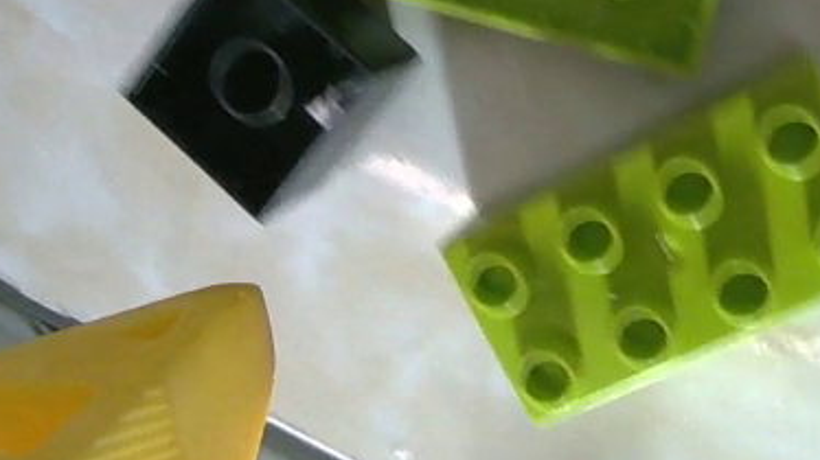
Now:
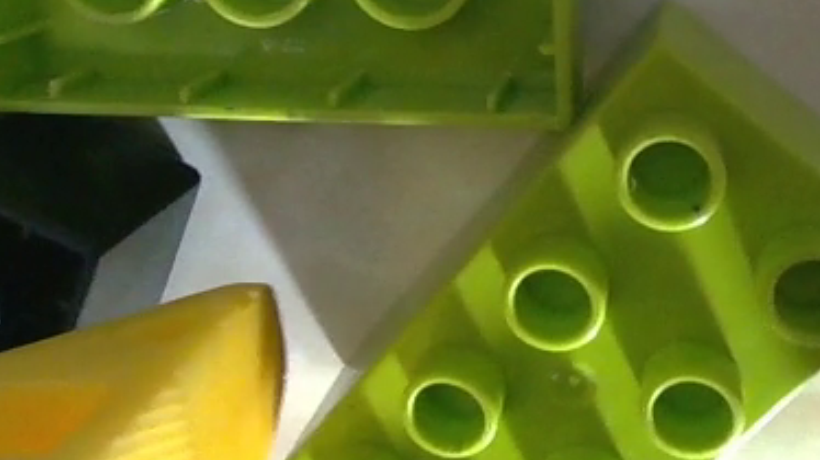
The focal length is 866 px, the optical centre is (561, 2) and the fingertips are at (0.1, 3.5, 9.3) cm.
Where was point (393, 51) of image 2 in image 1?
[586, 5]
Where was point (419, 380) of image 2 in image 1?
[584, 214]
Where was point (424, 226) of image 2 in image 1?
[558, 131]
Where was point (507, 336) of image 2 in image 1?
[640, 207]
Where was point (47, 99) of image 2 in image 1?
out of view
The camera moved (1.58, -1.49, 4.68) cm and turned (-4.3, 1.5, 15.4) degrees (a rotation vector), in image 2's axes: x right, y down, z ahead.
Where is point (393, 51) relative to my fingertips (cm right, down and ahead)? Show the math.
Same point in image 1: (586, 5)
Lens distortion: small
Corrected for the turn = (586, 5) rotated by (4.3, -1.5, -15.4) degrees = (555, -63)
Disparity in x = 555 − 393 = 162 px
Pixels from centre = 555 − 561 = -6 px
Depth = (focal length × move right − pixels from centre × move ahead) / disparity = (866 × 1.58 − (-6) × 4.68) / 162 = (1368.28 − (-28.08)) / 162 = 1396.36 / 162 = 8.6 cm
Right of the camera = (x − centre x) × depth / focal length = (393 − 561) × 8.6 / 866 = -1.7 cm
Down from the camera = (y − centre y) × depth / focal length = (51 − 2) × 8.6 / 866 = 0.5 cm
Offset = (right, down, depth) − fingertips = (-1.7, 0.5, 8.6) − (0.1, 3.5, 9.3) = (-1.8, -3.0, -0.7) cm
Between the fingers? no
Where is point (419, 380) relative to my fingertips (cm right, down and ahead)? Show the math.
Same point in image 1: (584, 214)
Lens distortion: small
Corrected for the turn = (584, 214) rotated by (4.3, -1.5, -15.4) degrees = (607, 136)
Disparity in y = 136 − 380 = -244 px
Pixels from centre = 136 − 2 = 134 px
Depth = (focal length × move down − pixels from centre × move ahead) / disparity = (866 × (-1.49) − 134 × 4.68) / (-244) = (-1290.34 − 627.12) / (-244) = -1917.46 / (-244) = 7.9 cm
Right of the camera = (x − centre x) × depth / focal length = (419 − 561) × 7.9 / 866 = -1.3 cm
Down from the camera = (y − centre y) × depth / focal length = (380 − 2) × 7.9 / 866 = 3.4 cm
Offset = (right, down, depth) − fingertips = (-1.3, 3.4, 7.9) − (0.1, 3.5, 9.3) = (-1.4, -0.1, -1.4) cm
Between the fingers? yes
